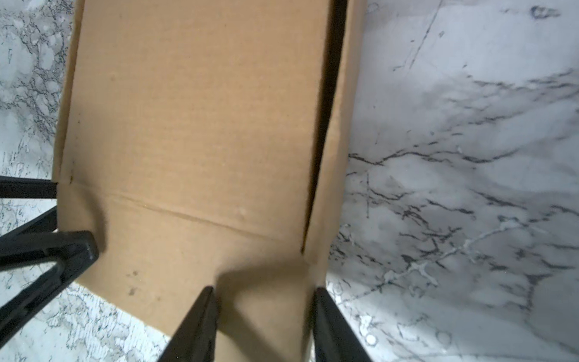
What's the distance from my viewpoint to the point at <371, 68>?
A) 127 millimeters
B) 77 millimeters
A) 127 millimeters

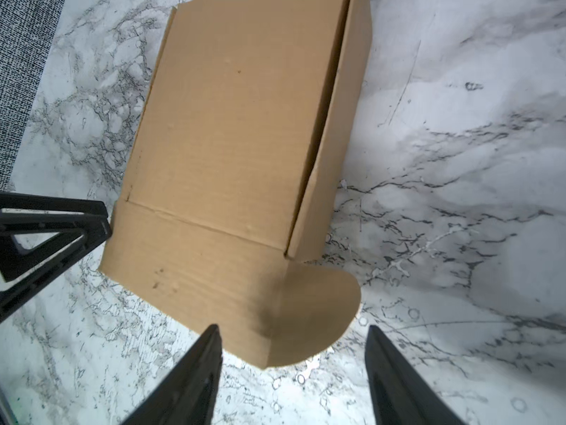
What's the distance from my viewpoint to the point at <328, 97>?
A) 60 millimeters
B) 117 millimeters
B) 117 millimeters

